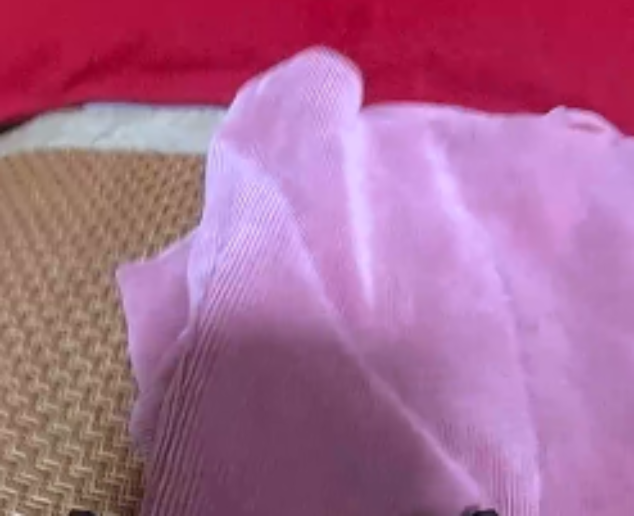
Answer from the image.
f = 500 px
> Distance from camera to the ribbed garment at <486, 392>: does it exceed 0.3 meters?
no
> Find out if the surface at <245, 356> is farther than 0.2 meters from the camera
no
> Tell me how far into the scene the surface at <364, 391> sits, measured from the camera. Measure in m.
approx. 0.131 meters
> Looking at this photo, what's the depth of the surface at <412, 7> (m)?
approx. 0.327 meters
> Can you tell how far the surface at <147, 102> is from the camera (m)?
approx. 0.334 meters
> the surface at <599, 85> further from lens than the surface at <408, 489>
yes
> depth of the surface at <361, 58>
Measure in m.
approx. 0.334 meters
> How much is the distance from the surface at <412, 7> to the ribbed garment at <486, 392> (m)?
approx. 0.291 meters
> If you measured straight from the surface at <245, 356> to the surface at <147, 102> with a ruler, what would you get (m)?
approx. 0.267 meters
